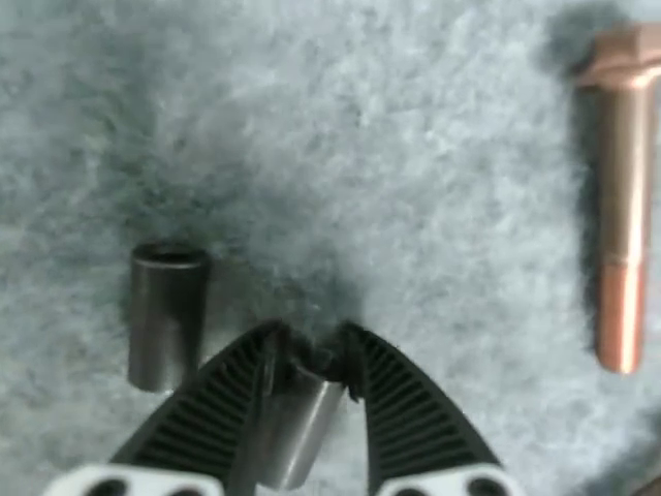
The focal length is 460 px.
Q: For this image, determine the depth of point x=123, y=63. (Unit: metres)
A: Around 0.106 m.
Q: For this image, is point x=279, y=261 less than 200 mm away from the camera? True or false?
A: True.
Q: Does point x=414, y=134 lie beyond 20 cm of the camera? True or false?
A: False.
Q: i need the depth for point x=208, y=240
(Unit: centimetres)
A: Around 11.4 cm.
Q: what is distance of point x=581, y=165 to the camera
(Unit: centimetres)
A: Around 10.0 cm.
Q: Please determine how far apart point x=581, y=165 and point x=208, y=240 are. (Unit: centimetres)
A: Around 8.7 cm.
